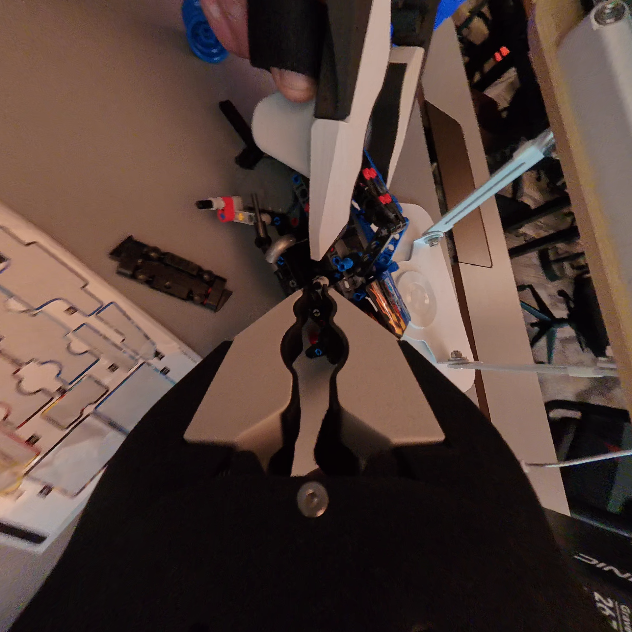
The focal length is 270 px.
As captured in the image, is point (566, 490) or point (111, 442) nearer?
point (111, 442)

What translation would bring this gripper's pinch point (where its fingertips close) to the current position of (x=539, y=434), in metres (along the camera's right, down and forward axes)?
(0.322, 0.185, 0.230)

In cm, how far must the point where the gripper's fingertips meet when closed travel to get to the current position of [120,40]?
21.9

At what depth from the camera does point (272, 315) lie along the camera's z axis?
108 millimetres

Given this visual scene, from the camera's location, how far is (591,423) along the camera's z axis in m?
0.90

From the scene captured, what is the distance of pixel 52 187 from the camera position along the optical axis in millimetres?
146

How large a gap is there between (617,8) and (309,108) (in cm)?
15.1

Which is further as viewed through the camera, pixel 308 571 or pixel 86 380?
pixel 86 380

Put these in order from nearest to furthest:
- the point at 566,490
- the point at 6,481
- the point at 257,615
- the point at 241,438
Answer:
1. the point at 257,615
2. the point at 241,438
3. the point at 6,481
4. the point at 566,490

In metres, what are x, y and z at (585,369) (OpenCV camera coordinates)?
(0.155, 0.031, 0.153)

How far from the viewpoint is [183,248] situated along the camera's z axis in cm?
17.6

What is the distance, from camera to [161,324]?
16.2 cm

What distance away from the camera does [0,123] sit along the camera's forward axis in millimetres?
139

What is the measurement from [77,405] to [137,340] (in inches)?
1.58

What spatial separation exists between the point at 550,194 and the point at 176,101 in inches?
164.79

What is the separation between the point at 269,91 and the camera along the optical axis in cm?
24.0

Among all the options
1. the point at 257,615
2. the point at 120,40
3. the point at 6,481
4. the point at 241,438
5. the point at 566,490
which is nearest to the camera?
the point at 257,615

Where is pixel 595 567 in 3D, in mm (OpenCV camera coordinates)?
(164, 147, 155)

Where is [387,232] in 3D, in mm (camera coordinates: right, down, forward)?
(37, -43, 137)

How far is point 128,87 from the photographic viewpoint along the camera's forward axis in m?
0.18

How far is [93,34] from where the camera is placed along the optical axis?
171mm

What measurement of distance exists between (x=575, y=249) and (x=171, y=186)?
421.3 centimetres

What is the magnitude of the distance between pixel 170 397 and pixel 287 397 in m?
0.03

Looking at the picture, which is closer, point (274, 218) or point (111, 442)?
point (111, 442)

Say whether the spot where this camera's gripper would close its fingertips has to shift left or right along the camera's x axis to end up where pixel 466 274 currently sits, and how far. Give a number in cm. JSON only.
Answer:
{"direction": "right", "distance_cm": 20.5}

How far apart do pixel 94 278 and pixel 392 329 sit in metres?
0.17

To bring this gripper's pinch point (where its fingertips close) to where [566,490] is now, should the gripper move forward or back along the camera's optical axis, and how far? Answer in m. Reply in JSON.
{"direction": "forward", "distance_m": 0.579}
